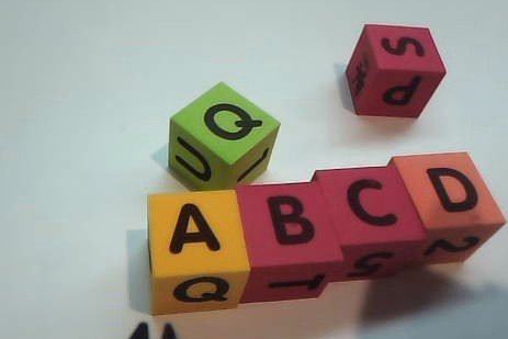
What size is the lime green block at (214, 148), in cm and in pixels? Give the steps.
Real size ~ 7.0 cm
Opposite edges: (188, 185), (248, 101)
Apparent size = sqrt((248 - 188)**2 + (185 - 101)**2) = 103 px
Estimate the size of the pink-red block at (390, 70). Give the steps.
Real size ~ 7.5 cm
Opposite edges: (347, 68), (444, 73)
Apparent size = sqrt((444 - 347)**2 + (73 - 68)**2) = 97 px
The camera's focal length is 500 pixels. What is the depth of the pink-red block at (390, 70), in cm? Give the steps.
Depth = focal length * real size / apparent size = 500 * 7.5 / 97 = 38.7 cm
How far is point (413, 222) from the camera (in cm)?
27.9
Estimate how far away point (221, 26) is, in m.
0.449
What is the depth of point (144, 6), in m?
0.459
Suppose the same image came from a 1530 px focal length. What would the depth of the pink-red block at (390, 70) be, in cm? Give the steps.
Depth = focal length * real size / apparent size = 1530 * 7.5 / 97 = 118.3 cm
